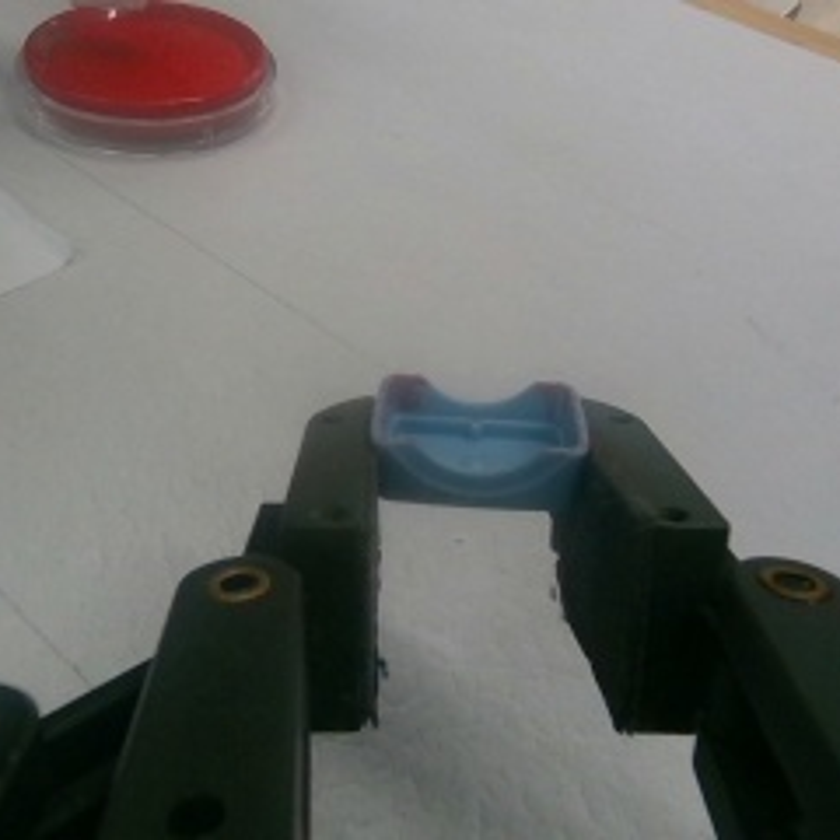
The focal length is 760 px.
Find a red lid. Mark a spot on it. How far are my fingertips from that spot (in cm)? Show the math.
Where the fingertips would meet: at (461, 477), depth ≈ 11.2 cm
Red lid: at (159, 61), depth ≈ 24.0 cm
Forward = object depth − fingertip depth = 24.0 − 11.2 = 12.8 cm
Right of the fingertips ≈ -8.5 cm
Down from the fingertips ≈ -12.3 cm
Distance = √(forward² + right² + down²) = √(12.8² + (-8.5)² + (-12.3)²) = 19.7 cm
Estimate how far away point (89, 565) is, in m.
0.140
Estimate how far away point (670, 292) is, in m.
0.214
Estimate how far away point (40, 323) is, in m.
0.178
